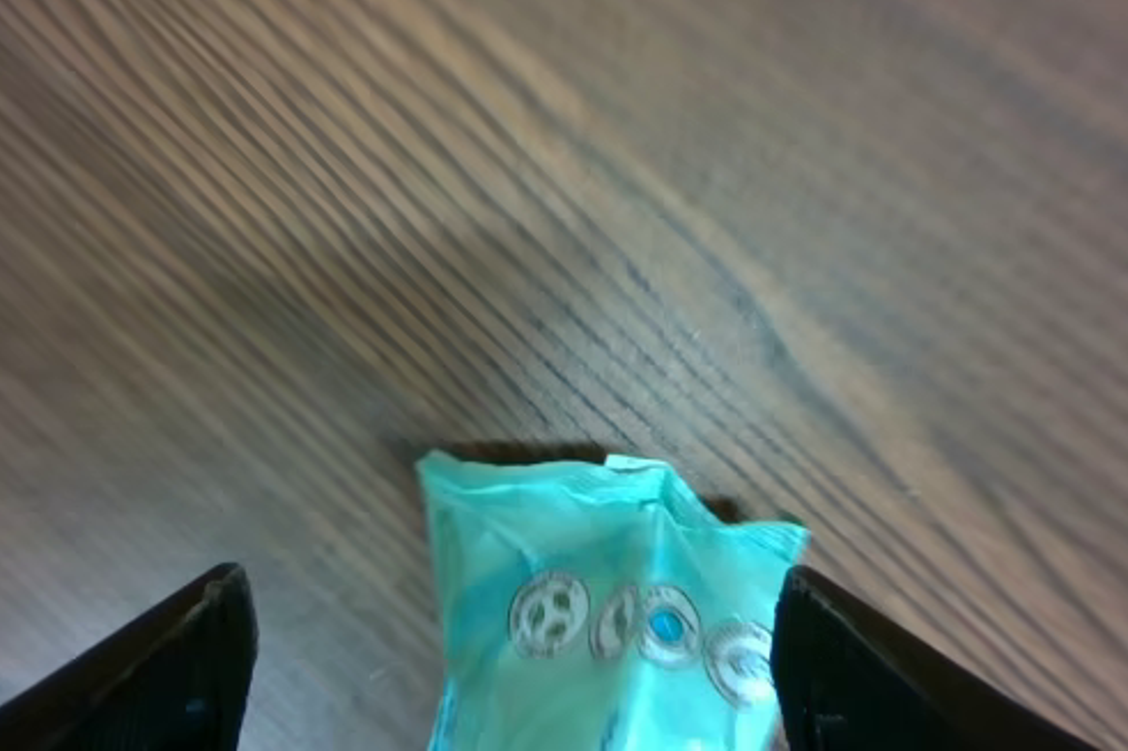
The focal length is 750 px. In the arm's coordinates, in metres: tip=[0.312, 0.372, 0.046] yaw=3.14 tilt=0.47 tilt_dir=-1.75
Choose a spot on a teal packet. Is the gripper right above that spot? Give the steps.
Teal packet: at (605, 591)
Going straight down, the gripper lands at: (485, 512)
Offset right in the picture ~ 0.024 m
Offset up in the picture ~ -0.015 m
Picture right, in the arm's axes = (cos(yaw), sin(yaw)) = (cos(3.14), sin(3.14)) = (-1.000, 0.002)
Picture up, in the arm's axes = (-sin(yaw), cos(yaw)) = (-0.002, -1.000)
Move = offset right * picture right + offset up * picture up = 0.024 * (-1.000, 0.002) + (-0.015) * (-0.002, -1.000) = (-0.024, 0.015) m
New position = tip + move = (0.312, 0.372) + (-0.024, 0.015) = (0.288, 0.387) m
Distance to move = sqrt((-0.024)**2 + 0.015**2) = 0.028 m
Lined up (within 0.02 m)? 0.028 >= 0.02, so no
